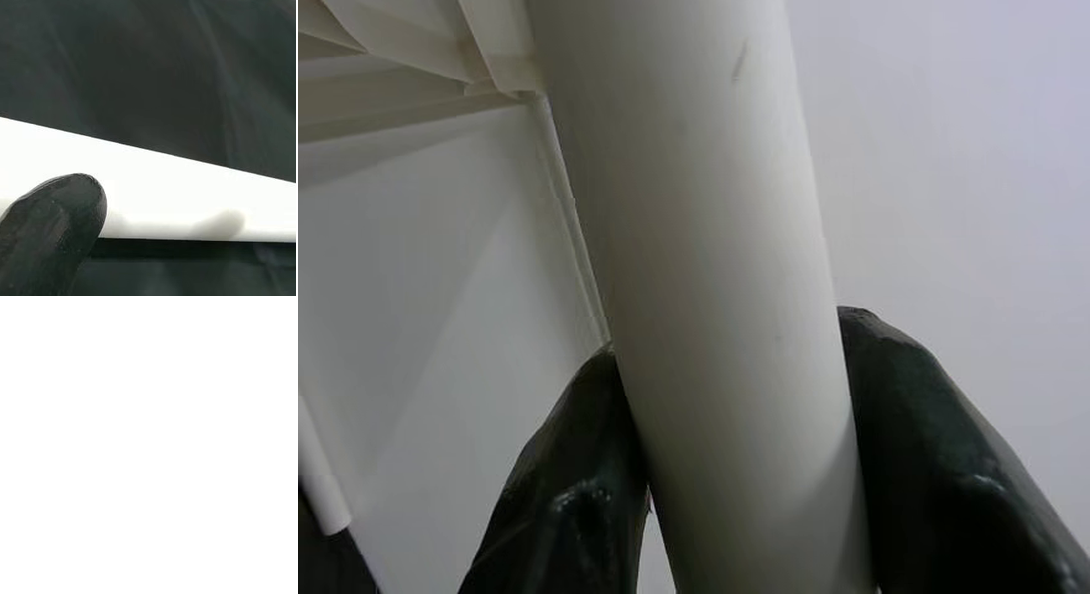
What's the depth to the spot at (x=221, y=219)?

13.4 centimeters.

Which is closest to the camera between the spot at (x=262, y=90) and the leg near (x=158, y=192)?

The leg near (x=158, y=192).

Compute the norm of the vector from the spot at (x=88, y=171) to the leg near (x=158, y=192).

2.6 centimeters.

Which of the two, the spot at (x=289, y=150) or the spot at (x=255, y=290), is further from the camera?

The spot at (x=289, y=150).

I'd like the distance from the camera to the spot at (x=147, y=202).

12.0 centimeters.

